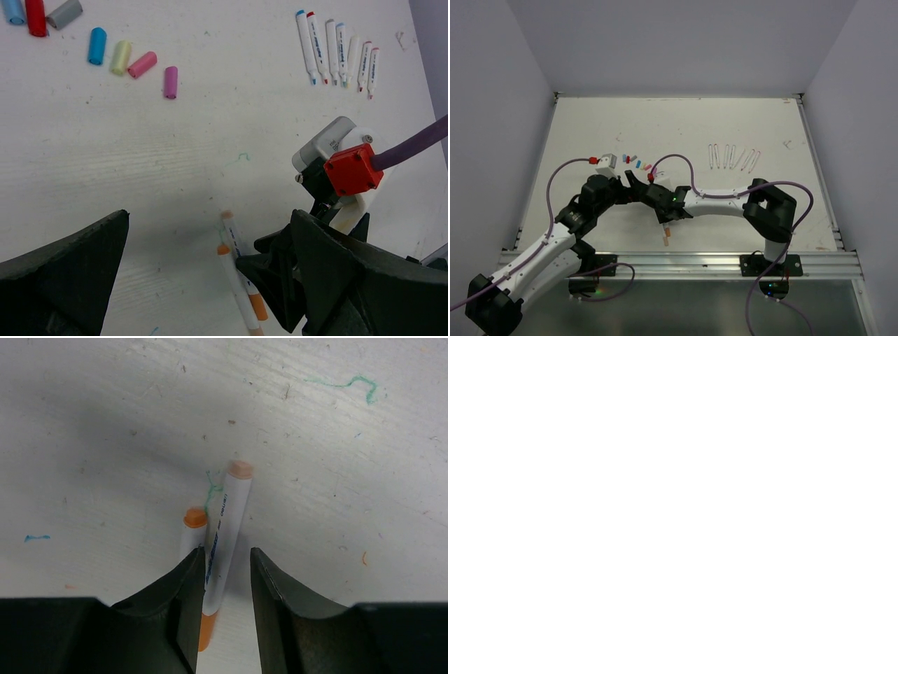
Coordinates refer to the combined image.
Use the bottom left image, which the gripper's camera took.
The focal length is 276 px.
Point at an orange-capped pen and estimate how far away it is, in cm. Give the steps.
Location: (194, 530)
Edge pixels: (182, 532), (204, 535)
Size in the image = √((204 − 182)² + (535 − 532)²) = 22 px
Real size ≈ 1.3 cm
Depth = focal length × real size ÷ size in the image = 276 × 1.3 ÷ 22 = 16.3 cm
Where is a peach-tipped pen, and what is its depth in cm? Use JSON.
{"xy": [225, 523], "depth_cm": 15.3}
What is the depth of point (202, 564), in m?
0.134
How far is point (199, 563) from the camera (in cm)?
12.3
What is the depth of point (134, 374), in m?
0.130
